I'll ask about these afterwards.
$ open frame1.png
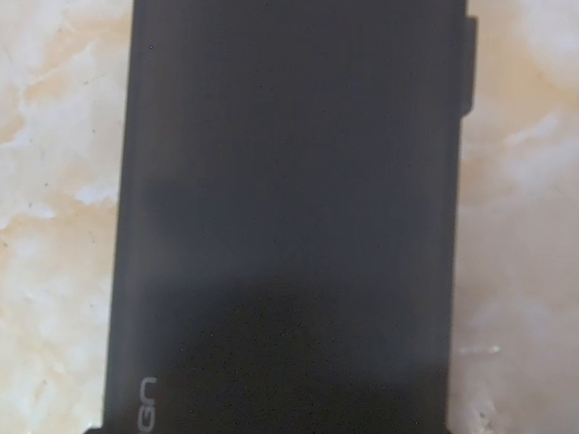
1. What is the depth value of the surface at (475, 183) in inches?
approx. 4.1 inches
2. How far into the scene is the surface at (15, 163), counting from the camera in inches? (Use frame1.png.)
approx. 4.7 inches
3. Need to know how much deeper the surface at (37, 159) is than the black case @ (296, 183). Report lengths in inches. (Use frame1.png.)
approx. 1.3 inches
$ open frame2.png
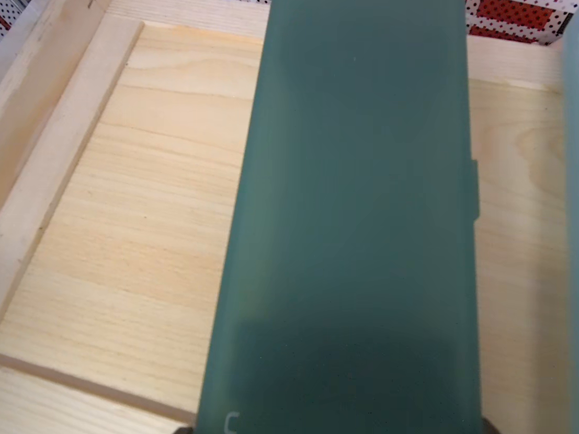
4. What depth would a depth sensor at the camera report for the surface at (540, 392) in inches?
approx. 3.9 inches
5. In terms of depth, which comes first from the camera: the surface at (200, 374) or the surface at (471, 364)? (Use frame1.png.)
the surface at (200, 374)
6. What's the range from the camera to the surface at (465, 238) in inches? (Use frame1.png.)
approx. 4.1 inches
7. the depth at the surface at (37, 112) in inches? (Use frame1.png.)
approx. 4.7 inches
